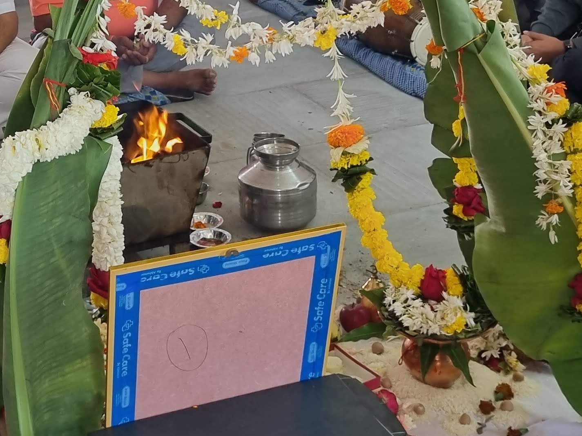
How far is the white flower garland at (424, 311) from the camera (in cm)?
214.0
